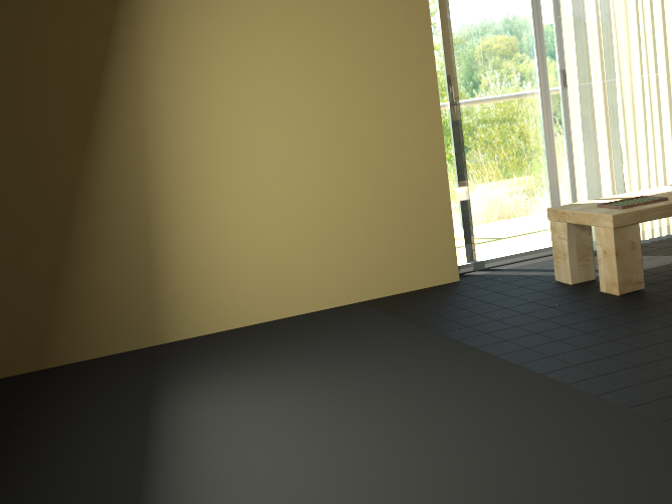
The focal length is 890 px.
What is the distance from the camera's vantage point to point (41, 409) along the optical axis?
3711mm

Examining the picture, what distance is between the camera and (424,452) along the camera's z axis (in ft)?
9.33

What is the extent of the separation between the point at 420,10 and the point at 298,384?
7.66 ft

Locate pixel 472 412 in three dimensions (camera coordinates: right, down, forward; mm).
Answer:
(468, 549, 3137)

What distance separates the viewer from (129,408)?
3.59 meters

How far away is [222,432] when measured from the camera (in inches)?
126

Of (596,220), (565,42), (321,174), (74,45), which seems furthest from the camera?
(565,42)

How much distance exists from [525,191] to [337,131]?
1.38m

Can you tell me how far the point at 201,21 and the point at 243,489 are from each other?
2.58 meters

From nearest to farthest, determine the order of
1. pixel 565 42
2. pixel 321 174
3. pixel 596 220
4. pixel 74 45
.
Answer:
1. pixel 74 45
2. pixel 596 220
3. pixel 321 174
4. pixel 565 42

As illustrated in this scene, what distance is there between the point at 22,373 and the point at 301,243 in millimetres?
1562

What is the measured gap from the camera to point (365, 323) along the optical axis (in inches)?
176

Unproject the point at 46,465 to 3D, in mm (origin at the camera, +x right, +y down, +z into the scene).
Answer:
(-1002, 739, 3082)

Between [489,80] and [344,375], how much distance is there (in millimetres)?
2400

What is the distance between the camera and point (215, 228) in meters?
4.59

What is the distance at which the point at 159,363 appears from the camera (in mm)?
4187

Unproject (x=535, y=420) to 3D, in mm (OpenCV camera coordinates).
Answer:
(653, 549, 3004)

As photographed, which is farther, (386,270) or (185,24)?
(386,270)

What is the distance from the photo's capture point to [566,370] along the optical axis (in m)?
3.45

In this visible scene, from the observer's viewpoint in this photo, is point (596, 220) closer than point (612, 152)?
Yes

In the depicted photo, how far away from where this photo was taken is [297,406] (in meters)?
3.39

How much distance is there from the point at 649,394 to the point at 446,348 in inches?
38.7
